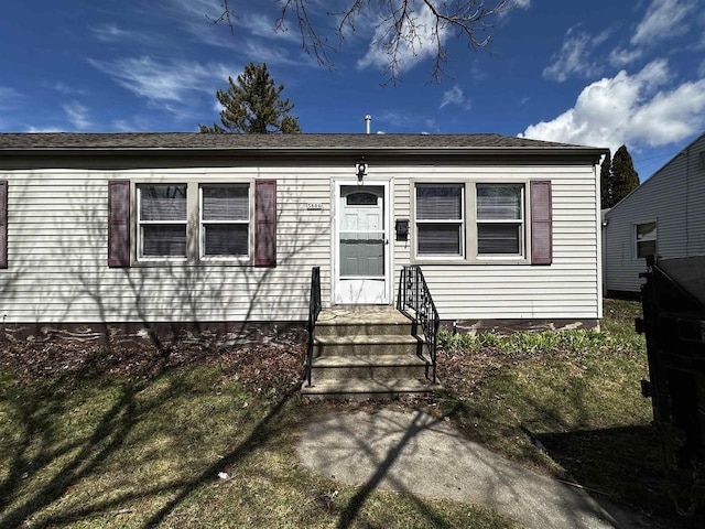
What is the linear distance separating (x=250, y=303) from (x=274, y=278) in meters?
0.61

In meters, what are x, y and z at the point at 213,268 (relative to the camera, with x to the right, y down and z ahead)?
(-2.44, 0.07, 6.39)

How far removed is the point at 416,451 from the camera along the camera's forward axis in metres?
3.26

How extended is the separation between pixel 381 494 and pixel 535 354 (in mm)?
4156

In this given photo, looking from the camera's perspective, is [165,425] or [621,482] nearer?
[621,482]

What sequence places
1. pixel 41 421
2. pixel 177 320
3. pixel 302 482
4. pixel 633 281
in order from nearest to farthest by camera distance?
1. pixel 302 482
2. pixel 41 421
3. pixel 177 320
4. pixel 633 281

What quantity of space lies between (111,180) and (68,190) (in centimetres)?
76

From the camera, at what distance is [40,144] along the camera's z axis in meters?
6.33

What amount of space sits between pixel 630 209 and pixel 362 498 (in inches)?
606

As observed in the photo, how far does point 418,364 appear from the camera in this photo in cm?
455

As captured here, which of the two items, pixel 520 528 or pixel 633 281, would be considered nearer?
pixel 520 528

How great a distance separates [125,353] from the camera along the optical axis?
601 centimetres

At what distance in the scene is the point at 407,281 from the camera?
6461 millimetres

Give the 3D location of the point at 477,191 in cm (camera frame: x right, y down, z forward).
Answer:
(226, -132, 660)

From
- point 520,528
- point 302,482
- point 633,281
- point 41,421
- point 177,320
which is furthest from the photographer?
point 633,281

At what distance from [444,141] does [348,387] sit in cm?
540

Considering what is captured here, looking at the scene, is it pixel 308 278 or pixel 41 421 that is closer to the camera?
pixel 41 421

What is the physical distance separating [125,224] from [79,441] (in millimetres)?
3855

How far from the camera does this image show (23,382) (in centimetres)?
492

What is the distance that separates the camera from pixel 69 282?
632 centimetres

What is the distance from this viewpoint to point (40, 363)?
5.53 meters

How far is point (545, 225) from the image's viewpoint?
21.3ft

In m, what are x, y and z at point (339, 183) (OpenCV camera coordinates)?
(-0.23, -1.45, 6.54)
